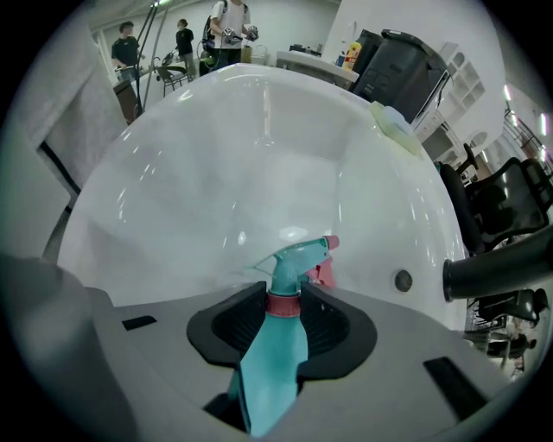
(1) Tell me how far into the scene the surface at <285, 109> sits, measured from the camera.
Solution: About 0.174 meters.
(2) From the camera, how far is the surface at <285, 233>?
Solution: Roughly 0.190 meters.
(3) Estimate the true distance between the surface at <285, 233> and the surface at <285, 109>.
Solution: approx 0.201 meters
(4) checking depth order, the surface at <326, 187> or the surface at <206, 210> nearer the camera?
Solution: Should be the surface at <206, 210>.
(5) Check: the surface at <280, 173> nearer than 0.4 meters to camera? Write 1 for yes and 0 for no.
Solution: 1
